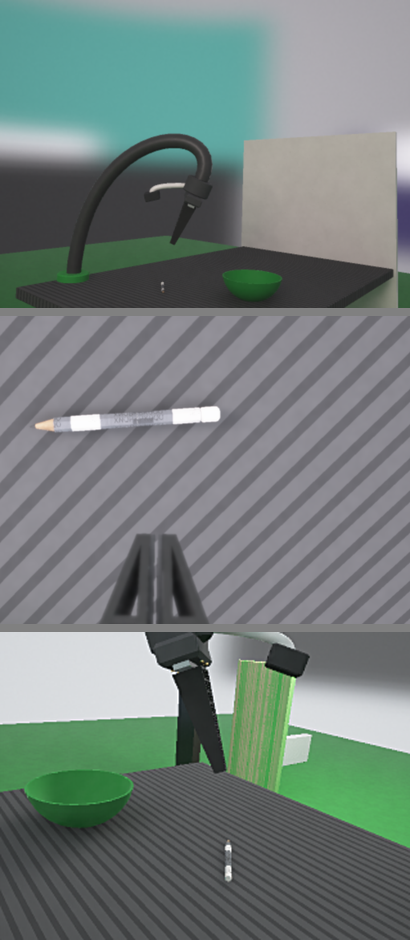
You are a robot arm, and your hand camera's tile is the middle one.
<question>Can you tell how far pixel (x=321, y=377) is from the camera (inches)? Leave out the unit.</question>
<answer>10.0</answer>
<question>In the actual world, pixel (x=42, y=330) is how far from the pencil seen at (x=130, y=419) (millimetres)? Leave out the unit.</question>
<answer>63</answer>
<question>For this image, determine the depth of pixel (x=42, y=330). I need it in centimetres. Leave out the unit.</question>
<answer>21.8</answer>
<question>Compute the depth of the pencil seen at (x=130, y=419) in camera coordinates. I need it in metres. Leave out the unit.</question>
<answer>0.231</answer>
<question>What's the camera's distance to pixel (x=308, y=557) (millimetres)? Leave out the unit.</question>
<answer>282</answer>
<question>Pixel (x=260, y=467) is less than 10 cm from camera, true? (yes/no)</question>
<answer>no</answer>
